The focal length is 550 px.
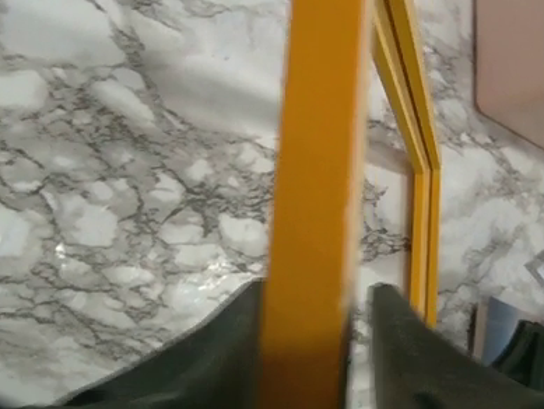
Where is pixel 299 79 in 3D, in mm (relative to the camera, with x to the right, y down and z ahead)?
(7, -30, 132)

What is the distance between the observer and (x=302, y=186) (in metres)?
0.13

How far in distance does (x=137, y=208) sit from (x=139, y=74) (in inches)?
2.86

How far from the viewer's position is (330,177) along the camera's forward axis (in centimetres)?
12.6

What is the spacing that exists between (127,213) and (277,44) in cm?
15.7

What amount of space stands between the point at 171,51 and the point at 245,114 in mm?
57

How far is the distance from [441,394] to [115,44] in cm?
27.9

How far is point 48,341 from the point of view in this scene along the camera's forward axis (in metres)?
0.27

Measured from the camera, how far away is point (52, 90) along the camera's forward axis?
0.28 metres

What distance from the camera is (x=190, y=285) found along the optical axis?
1.037ft

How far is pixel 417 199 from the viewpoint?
0.44 meters

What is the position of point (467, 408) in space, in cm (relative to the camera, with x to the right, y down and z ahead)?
(2.4, 2.5, 6.4)

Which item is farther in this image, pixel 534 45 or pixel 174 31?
pixel 534 45

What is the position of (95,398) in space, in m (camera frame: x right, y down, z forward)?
(-0.024, 0.026, 0.076)

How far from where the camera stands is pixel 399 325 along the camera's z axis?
0.10m

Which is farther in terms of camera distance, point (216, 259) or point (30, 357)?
point (216, 259)

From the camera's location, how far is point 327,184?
12.5cm

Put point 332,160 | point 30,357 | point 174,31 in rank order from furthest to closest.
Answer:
point 174,31 → point 30,357 → point 332,160

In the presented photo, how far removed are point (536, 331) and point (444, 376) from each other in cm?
33.3

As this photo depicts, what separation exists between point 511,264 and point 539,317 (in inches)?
3.24

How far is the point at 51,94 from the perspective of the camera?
0.28 m

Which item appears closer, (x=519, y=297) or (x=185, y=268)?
(x=185, y=268)

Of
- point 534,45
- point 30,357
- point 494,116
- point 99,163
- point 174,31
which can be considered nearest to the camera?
point 30,357
